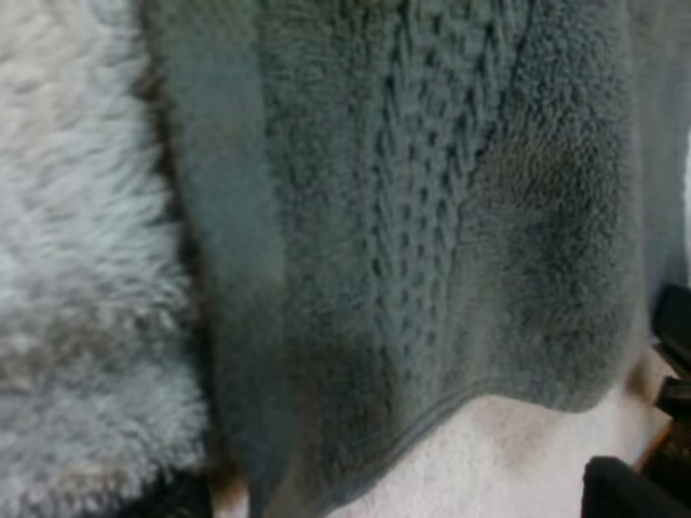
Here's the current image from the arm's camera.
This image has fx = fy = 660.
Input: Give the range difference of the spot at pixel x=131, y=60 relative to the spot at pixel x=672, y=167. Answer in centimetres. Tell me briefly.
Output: Close to -14.8 cm.
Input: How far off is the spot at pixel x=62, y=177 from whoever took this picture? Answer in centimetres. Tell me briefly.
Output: Roughly 8.1 cm from the viewpoint.
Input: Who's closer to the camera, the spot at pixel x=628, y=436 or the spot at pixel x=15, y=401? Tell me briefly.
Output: The closer one is the spot at pixel x=15, y=401.
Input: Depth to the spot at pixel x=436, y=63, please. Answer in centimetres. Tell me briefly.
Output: Around 11.1 cm.
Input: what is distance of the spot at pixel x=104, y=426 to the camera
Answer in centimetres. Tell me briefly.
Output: Close to 9.5 cm.
